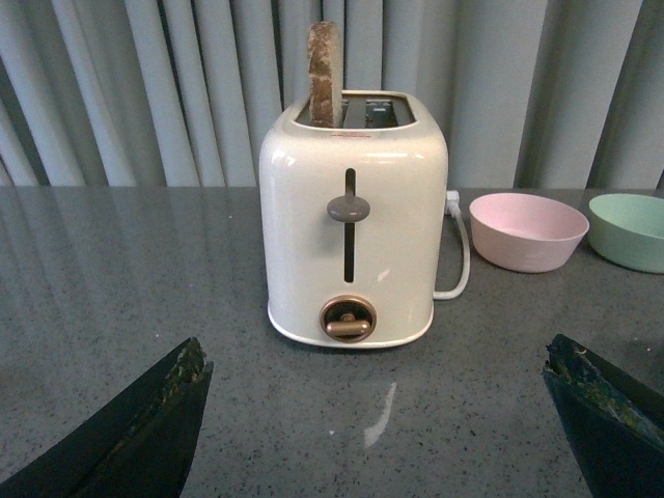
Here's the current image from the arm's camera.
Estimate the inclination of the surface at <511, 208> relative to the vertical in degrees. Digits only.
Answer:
20
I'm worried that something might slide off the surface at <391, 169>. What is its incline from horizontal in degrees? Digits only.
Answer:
71
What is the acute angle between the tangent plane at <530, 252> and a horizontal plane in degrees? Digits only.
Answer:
74
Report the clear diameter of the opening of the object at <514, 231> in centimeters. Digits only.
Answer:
11.1
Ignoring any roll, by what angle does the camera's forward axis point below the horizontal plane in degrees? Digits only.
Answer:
29
